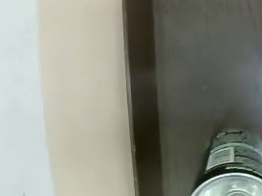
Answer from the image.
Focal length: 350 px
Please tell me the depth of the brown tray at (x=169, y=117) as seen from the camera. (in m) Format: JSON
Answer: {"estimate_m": 0.288}
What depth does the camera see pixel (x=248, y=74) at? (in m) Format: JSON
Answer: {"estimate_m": 0.266}
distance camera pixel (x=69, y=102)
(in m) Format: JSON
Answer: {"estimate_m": 0.313}
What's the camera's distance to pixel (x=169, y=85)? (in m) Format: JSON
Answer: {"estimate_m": 0.285}
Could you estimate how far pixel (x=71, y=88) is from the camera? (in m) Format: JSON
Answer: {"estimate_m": 0.311}
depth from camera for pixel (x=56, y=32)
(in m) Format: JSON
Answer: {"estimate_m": 0.308}
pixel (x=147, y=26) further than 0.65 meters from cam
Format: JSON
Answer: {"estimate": false}
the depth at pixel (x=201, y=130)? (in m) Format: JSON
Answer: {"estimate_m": 0.282}
